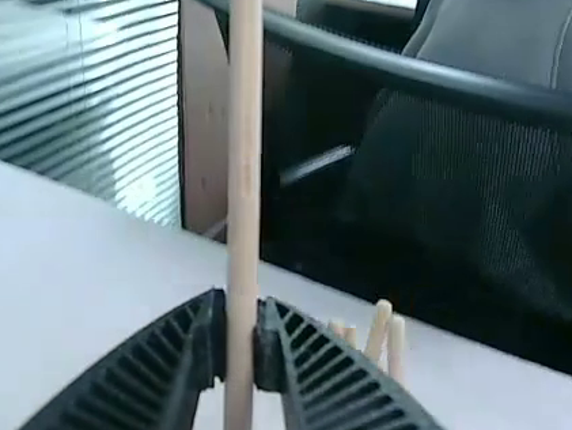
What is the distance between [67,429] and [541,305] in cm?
57.6

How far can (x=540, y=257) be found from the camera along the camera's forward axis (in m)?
0.574

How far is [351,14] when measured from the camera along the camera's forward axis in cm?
155.7

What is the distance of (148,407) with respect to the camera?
0.318ft

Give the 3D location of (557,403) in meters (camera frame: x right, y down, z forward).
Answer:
(0.185, 0.129, 0.436)

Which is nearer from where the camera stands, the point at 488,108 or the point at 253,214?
the point at 253,214

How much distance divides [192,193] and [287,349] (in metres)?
1.193

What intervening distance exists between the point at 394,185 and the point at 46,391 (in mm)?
392

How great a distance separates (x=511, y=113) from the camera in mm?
448

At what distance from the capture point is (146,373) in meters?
0.103

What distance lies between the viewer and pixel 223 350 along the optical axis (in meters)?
0.129

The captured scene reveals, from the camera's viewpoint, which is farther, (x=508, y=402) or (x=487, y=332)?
(x=487, y=332)

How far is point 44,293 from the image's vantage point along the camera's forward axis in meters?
0.476

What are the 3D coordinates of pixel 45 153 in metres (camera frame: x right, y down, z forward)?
(-0.402, -0.103, 1.011)

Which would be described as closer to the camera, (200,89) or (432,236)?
(432,236)

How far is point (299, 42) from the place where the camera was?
1.747 ft

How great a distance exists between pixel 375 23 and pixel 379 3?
0.159 ft
